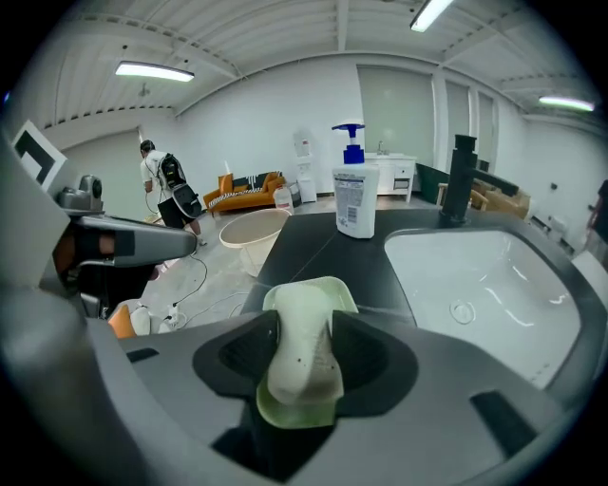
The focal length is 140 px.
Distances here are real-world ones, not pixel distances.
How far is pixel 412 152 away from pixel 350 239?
3.108 metres

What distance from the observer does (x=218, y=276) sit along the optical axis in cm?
129.2

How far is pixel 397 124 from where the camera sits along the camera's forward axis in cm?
182.3

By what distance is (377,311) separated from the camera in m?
0.120

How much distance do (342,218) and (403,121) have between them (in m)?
3.073

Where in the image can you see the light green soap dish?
(318, 289)

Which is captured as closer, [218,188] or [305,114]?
[305,114]

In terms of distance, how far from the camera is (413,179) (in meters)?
2.094

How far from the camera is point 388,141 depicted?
2.025 meters

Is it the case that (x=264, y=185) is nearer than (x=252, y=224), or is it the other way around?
(x=252, y=224)

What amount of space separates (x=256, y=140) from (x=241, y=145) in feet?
1.144

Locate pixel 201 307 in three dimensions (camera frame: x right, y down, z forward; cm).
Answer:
(-87.0, 57.3, 100.8)

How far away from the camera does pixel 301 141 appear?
212.5 centimetres

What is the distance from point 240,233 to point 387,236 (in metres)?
1.196

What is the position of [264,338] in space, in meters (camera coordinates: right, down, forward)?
(-0.025, 0.063, 0.080)

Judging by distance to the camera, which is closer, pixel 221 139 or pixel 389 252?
pixel 389 252

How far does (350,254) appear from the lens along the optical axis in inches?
7.69

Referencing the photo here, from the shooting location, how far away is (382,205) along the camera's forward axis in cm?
208.0
